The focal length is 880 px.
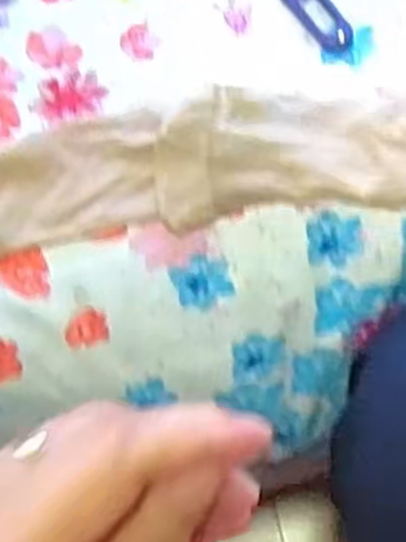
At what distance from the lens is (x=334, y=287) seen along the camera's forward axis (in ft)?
1.504

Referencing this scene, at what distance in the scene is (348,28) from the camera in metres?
0.473

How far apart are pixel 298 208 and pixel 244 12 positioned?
0.388 feet

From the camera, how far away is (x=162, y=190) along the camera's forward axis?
44.7cm

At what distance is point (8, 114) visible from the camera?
1.543 ft

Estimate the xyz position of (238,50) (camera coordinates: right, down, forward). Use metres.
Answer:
(0.019, -0.120, 0.472)

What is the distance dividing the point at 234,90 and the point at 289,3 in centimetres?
7.2

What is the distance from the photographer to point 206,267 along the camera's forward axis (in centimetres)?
45.3

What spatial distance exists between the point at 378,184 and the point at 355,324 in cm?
7.8

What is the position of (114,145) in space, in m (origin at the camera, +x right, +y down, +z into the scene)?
(-0.046, -0.065, 0.456)

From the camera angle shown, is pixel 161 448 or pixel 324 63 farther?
pixel 324 63

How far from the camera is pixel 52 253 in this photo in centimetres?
45.2

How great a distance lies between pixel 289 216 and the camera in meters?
0.450

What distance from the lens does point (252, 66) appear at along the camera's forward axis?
46.9cm

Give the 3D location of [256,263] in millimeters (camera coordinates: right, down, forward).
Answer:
(28, -4, 454)

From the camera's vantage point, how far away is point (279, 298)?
0.459 metres

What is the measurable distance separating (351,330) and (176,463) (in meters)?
0.269

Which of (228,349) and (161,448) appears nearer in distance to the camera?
(161,448)

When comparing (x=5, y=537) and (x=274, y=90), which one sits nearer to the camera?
(x=5, y=537)

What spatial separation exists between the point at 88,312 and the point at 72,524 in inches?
10.26

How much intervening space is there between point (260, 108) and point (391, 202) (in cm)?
8.3
